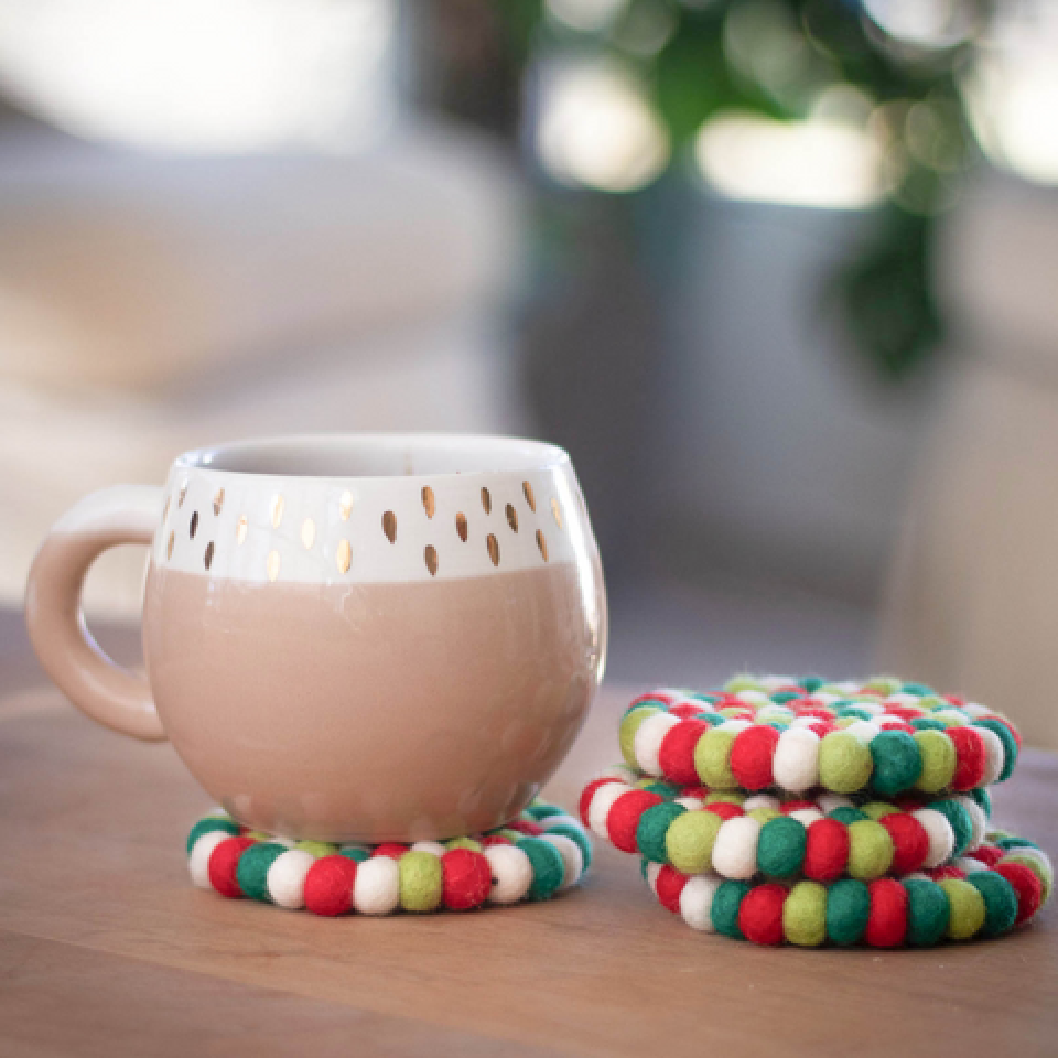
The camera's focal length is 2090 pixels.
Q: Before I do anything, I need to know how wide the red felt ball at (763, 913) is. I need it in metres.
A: 0.01 metres or so.
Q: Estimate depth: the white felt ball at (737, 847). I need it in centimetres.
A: I'd say 48 centimetres.
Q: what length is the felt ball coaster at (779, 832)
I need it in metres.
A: I'd put the felt ball coaster at (779, 832) at 0.09 metres.
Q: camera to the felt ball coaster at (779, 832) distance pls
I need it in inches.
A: Somewhere near 19 inches.
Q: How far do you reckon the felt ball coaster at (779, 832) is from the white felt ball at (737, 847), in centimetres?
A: Approximately 1 centimetre.
